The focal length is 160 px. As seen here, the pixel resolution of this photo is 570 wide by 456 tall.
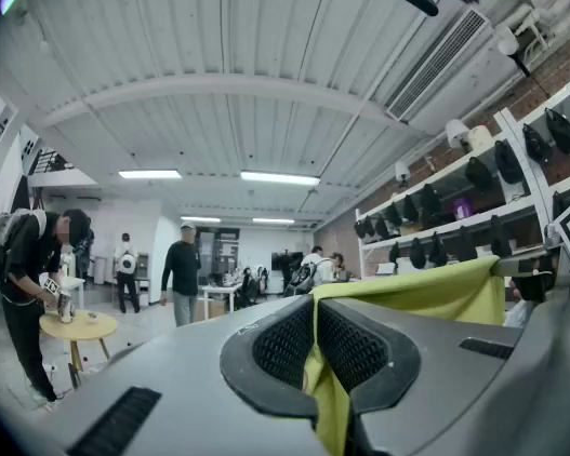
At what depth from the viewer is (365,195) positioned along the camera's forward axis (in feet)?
9.456

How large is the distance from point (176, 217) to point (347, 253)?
519.4 cm

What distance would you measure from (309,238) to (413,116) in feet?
15.239

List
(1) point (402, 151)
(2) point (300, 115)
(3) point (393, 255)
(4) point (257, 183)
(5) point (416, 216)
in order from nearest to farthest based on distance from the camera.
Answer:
(5) point (416, 216), (3) point (393, 255), (2) point (300, 115), (1) point (402, 151), (4) point (257, 183)

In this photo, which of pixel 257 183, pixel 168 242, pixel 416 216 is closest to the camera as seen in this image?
pixel 416 216

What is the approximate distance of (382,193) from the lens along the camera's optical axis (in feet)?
8.142

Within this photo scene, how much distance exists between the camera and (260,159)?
2.554 metres

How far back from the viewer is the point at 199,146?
2.216 meters

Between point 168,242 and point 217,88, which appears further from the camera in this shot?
point 168,242

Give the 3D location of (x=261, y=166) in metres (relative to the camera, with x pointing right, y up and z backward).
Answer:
(-0.435, 1.065, -2.762)

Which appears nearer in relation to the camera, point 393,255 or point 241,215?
point 393,255

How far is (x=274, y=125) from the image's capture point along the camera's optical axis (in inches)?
72.88

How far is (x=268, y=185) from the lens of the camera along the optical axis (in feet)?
11.166

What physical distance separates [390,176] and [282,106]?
196.2 cm

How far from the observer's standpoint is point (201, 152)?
2.372 m

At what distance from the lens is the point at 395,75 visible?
95.7 centimetres

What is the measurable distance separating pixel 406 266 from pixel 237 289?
302.9 cm

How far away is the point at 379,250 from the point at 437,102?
7.702 feet

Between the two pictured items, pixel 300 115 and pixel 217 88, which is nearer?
pixel 217 88

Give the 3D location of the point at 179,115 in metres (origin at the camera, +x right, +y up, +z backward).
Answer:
(-1.368, 1.353, -1.625)

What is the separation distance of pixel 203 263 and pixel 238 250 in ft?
4.258

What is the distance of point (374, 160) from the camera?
233.2 cm

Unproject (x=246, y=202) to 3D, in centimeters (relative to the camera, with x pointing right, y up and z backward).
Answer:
(-107.7, 68.9, -446.2)
